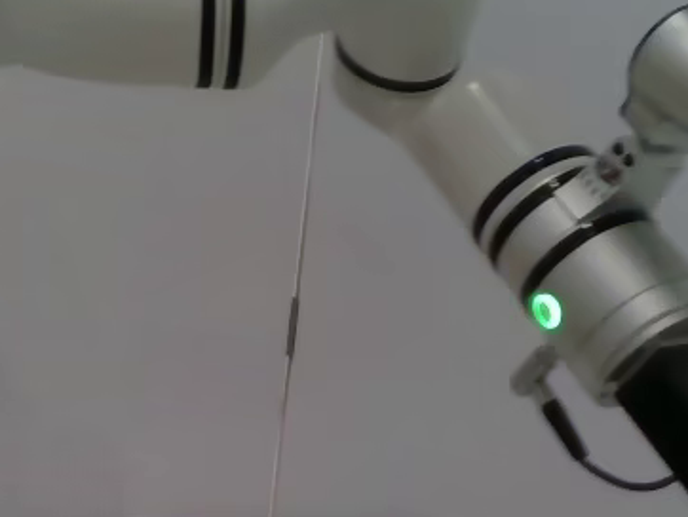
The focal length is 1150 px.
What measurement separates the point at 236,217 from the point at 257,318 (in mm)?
72

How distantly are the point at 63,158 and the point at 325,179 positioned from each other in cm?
18.0

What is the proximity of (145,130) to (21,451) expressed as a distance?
237 mm

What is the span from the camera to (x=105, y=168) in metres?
0.78

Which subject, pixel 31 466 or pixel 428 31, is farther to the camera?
pixel 31 466

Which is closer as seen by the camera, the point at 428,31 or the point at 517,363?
the point at 428,31

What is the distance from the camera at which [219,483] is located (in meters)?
0.81

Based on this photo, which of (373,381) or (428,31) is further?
(373,381)

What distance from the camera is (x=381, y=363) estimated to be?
0.82m

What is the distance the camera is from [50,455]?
0.79 meters

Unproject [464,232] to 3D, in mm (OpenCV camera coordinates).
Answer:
(85, -18, 819)

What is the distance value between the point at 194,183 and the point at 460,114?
320 mm

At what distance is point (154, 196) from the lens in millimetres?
783

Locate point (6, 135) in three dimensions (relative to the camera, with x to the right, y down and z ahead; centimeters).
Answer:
(-22.6, -8.2, 76.5)

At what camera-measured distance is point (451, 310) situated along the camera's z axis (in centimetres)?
82.2

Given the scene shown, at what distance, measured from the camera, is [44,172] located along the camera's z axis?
2.529 feet

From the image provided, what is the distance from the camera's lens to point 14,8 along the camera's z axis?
1.357 ft

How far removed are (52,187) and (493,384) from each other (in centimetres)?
34.0

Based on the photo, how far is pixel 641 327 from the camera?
0.44 meters

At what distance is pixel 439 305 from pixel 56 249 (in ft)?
0.89

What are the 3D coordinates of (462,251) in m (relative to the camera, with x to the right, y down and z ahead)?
(0.084, -0.005, 0.820)
